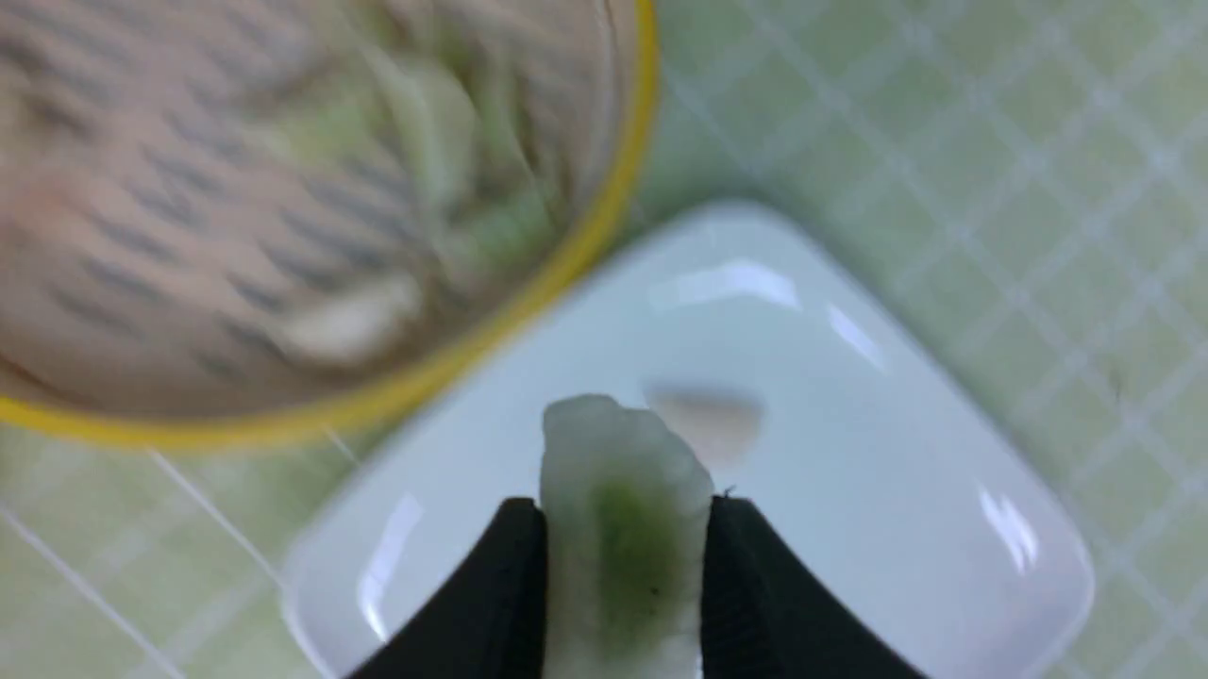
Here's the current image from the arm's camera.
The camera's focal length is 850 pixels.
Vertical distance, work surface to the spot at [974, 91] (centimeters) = 0
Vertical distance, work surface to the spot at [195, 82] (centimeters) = 2
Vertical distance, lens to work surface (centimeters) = 33
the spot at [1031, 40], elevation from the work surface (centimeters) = 0
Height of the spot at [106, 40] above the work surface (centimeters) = 2
